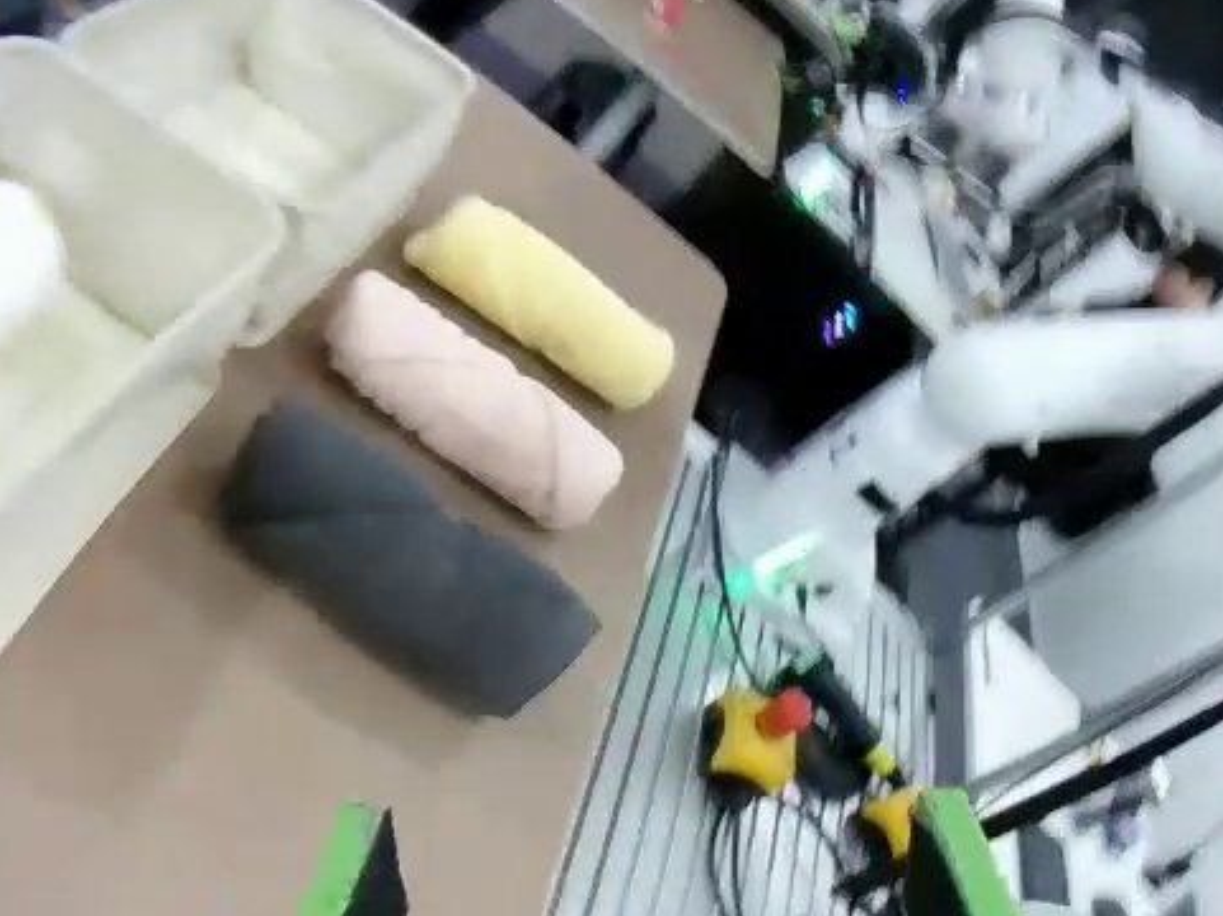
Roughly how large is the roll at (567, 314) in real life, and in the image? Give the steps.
True size ≈ 21.7 cm
Edges: (439, 223), (663, 382)
Size in pixels = √((663 − 439)² + (382 − 223)²) = 275 px
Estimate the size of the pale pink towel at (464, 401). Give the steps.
True size ≈ 21.4 cm
Edges: (335, 312), (603, 496)
Size in pixels = √((603 − 335)² + (496 − 312)²) = 325 px
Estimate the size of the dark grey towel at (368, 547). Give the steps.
True size ≈ 20.6 cm
Edges: (238, 456), (555, 678)
Size in pixels = √((555 − 238)² + (678 − 456)²) = 387 px
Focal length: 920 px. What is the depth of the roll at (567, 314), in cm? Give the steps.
Distance from the camera = focal length × true size ÷ size in pixels = 920 × 21.7 ÷ 275 = 72.6 cm
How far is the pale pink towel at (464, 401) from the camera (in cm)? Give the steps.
Distance from the camera = focal length × true size ÷ size in pixels = 920 × 21.4 ÷ 325 = 60.6 cm
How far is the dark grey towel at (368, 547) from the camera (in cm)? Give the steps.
Distance from the camera = focal length × true size ÷ size in pixels = 920 × 20.6 ÷ 387 = 49.0 cm
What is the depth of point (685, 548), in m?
1.00
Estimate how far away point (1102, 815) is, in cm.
123.4
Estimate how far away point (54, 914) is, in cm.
32.2
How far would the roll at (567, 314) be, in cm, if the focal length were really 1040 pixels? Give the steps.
Distance from the camera = focal length × true size ÷ size in pixels = 1040 × 21.7 ÷ 275 = 82.1 cm
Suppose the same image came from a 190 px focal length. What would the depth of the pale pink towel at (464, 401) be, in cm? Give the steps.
Distance from the camera = focal length × true size ÷ size in pixels = 190 × 21.4 ÷ 325 = 12.5 cm
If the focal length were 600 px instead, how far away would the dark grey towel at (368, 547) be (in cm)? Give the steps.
Distance from the camera = focal length × true size ÷ size in pixels = 600 × 20.6 ÷ 387 = 31.9 cm
